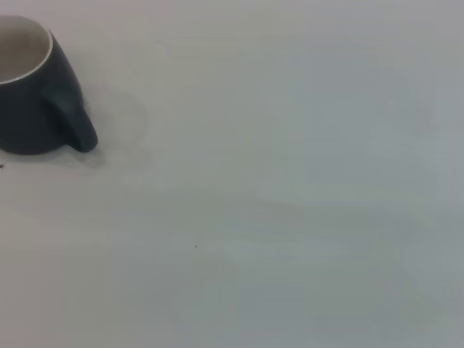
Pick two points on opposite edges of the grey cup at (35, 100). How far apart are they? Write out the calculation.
Real size ≈ 11.1 cm
Edges: (35, 21), (35, 154)
Size in the image = 154 − 21 = 133 px
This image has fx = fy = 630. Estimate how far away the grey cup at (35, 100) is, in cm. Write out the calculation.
Depth = focal length × real size / size in the image = 630 × 11.1 / 133 = 52.6 cm
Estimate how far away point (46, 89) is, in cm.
50.3
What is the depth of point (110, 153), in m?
0.568
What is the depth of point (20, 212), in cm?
53.7
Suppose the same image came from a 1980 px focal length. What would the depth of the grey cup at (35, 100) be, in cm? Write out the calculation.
Depth = focal length × real size / size in the image = 1980 × 11.1 / 133 = 165.2 cm
